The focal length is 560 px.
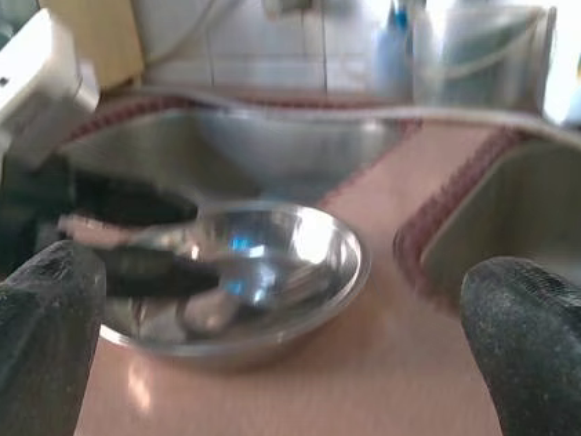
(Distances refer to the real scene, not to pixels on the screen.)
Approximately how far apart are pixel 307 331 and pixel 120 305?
10.9 cm

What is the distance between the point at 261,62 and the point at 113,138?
0.747 feet

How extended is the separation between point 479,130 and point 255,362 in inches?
14.35

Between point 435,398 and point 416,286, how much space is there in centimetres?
8.4

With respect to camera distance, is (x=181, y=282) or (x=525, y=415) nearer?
(x=525, y=415)

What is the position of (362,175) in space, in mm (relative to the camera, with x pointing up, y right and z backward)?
(33, 57, -452)

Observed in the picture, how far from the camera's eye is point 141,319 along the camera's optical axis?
289 millimetres

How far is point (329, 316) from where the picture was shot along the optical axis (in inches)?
9.19

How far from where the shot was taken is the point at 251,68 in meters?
0.786

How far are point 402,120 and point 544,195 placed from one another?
0.151 metres

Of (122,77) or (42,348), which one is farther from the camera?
(122,77)

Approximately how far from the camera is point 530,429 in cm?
8.0

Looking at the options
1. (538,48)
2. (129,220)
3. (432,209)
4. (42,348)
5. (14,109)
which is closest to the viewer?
(42,348)

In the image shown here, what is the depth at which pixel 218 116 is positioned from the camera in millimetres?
734

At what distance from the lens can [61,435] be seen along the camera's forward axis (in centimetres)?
7.5

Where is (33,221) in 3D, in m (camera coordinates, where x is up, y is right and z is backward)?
(-0.001, -0.105, -0.219)

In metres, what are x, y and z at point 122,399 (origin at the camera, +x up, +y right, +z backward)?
(-0.082, -0.075, -0.239)

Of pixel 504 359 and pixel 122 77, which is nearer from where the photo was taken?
pixel 504 359

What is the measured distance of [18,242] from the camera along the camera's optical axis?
0.216m

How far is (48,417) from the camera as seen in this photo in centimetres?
6.9

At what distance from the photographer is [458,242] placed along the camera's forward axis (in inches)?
16.26

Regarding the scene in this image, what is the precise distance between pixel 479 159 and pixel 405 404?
0.295 metres

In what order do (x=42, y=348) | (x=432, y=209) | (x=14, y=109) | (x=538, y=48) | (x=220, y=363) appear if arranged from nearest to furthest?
1. (x=42, y=348)
2. (x=14, y=109)
3. (x=220, y=363)
4. (x=432, y=209)
5. (x=538, y=48)
